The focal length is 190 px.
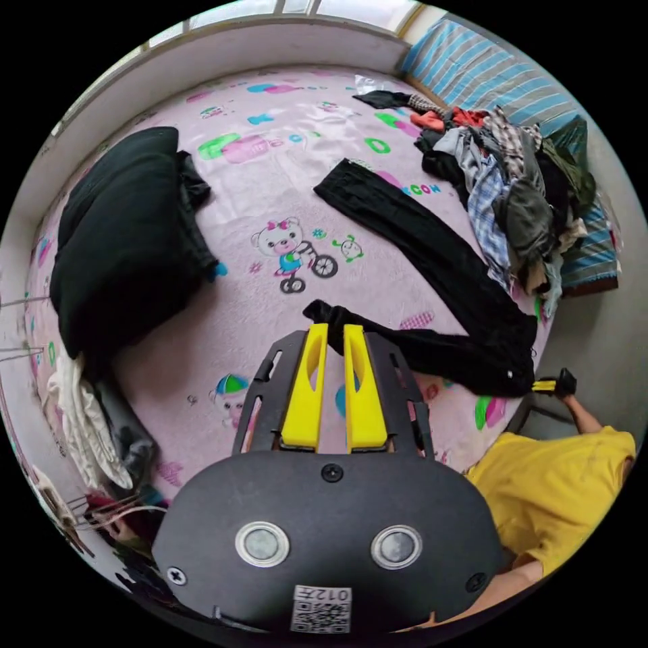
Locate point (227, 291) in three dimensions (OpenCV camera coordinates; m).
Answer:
(-0.219, -0.084, 0.387)

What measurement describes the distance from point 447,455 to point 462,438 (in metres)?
0.080

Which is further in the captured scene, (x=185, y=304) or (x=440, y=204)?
(x=440, y=204)

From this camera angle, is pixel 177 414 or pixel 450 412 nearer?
pixel 177 414

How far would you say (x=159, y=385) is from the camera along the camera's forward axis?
34.4cm

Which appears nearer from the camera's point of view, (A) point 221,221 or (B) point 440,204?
(A) point 221,221

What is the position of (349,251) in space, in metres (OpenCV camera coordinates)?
(0.057, -0.193, 0.444)

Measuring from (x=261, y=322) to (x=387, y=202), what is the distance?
18.68 inches

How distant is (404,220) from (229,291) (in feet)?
1.634

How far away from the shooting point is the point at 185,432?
349mm

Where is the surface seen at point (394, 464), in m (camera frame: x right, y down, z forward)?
(0.021, 0.042, 0.048)

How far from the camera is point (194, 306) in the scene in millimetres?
371

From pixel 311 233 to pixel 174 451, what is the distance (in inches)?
26.36

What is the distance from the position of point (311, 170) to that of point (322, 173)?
0.034 metres

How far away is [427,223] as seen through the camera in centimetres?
48.4

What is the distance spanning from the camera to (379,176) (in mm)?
469

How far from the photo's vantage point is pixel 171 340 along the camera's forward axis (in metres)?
0.357

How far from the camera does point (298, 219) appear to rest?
0.425 m

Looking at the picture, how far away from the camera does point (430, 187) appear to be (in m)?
0.527

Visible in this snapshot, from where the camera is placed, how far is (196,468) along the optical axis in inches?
13.58

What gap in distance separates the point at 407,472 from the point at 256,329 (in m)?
0.395
